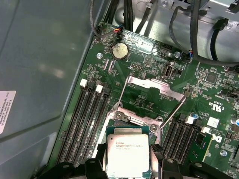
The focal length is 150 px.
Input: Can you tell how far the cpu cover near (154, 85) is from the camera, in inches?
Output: 5.6 in
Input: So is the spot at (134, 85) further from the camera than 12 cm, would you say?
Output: Yes
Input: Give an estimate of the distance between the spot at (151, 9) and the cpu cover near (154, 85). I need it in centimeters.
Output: 12.6 cm
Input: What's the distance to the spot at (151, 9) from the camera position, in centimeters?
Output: 20.5 cm
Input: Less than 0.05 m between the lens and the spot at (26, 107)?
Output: No
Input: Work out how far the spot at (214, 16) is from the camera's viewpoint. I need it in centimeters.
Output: 19.2 cm
